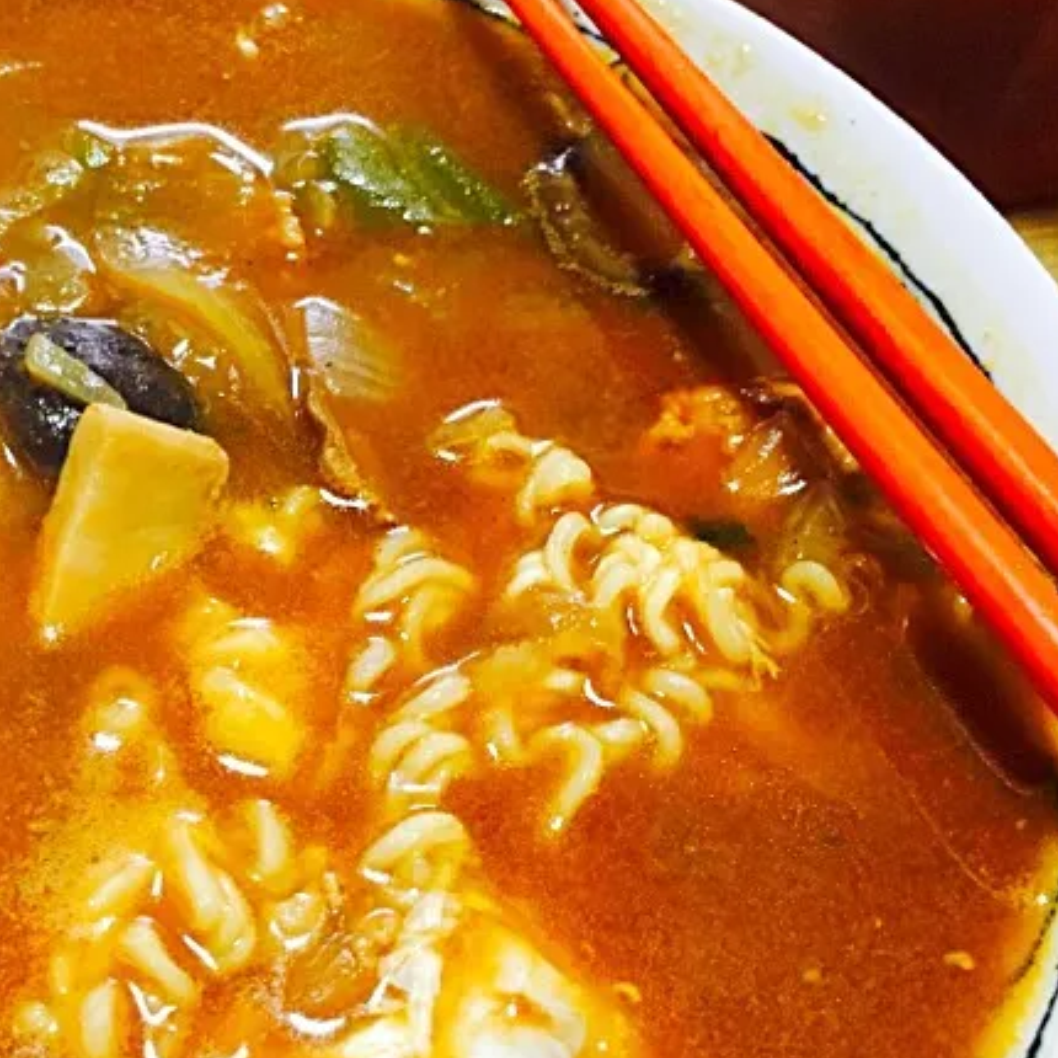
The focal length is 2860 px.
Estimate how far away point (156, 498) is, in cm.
28.0
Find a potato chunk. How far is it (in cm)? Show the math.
Location: (121, 515)
Edges: (40, 633), (180, 431)
Size in pixels = √((180 − 40)² + (633 − 431)²) = 246 px
Actual size ≈ 2.4 cm
Distance from the camera = focal length × actual size / size in pixels = 2860 × 2.4 / 246 = 27.9 cm
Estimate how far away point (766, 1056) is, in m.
0.255
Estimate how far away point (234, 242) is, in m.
0.304
